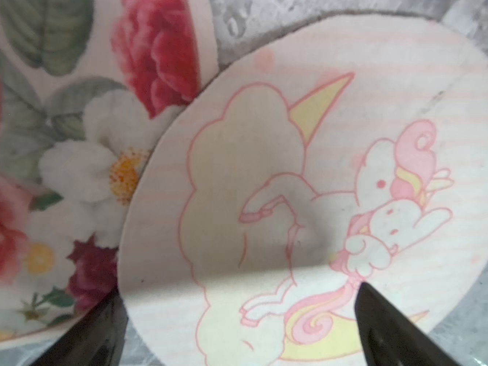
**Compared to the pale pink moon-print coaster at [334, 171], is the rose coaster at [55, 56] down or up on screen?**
up

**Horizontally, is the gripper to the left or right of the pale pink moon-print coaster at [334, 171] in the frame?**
left

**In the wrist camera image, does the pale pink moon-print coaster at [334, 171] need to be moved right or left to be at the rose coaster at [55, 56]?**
left

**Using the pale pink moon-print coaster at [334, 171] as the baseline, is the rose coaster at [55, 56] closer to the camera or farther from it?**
closer

